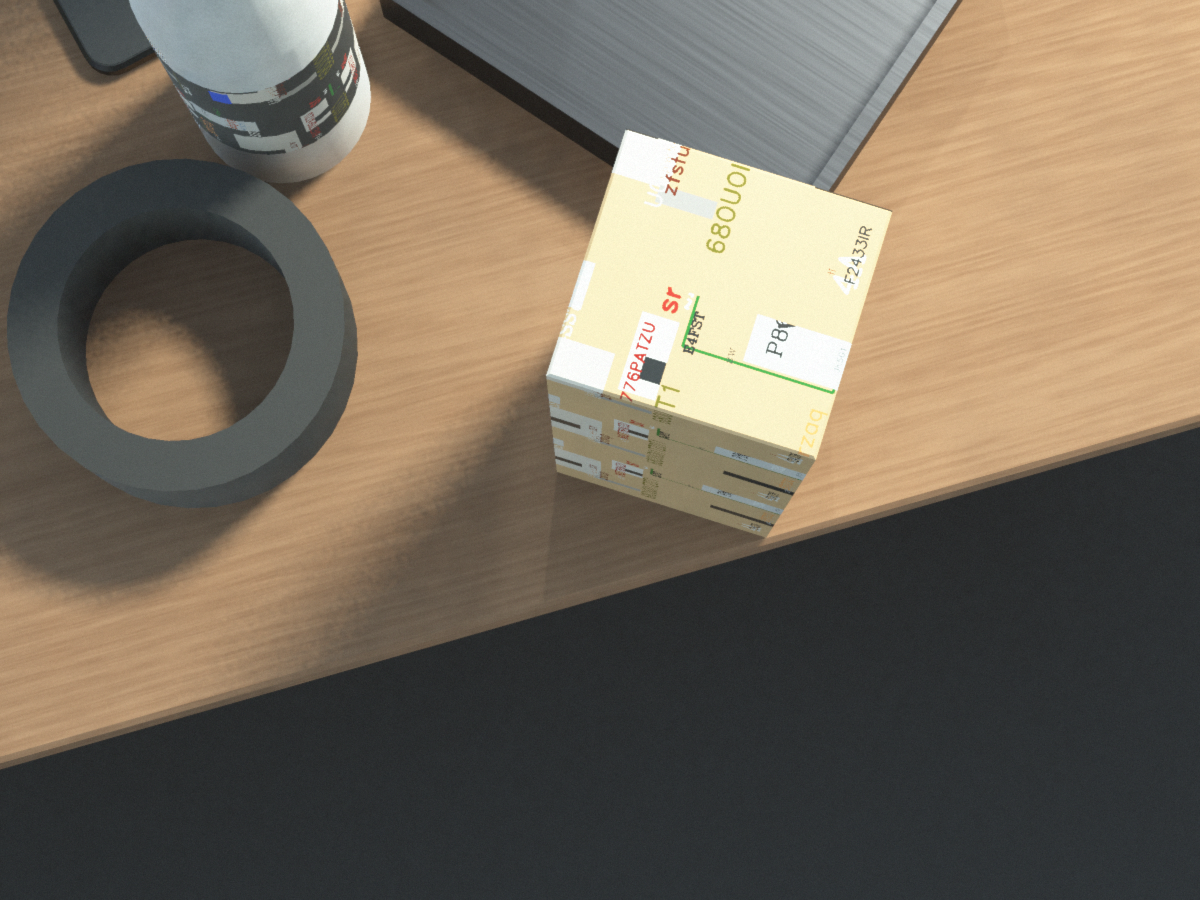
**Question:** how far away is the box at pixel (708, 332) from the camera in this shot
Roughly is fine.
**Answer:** ~0.69 metres

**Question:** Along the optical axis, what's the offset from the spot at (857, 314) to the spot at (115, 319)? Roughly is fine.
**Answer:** ~0.20 metres

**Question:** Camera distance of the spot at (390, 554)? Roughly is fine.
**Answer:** ~0.88 metres

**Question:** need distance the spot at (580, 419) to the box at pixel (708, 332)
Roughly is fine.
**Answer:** ~0.07 metres

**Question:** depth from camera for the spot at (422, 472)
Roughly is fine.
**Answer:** ~0.89 metres

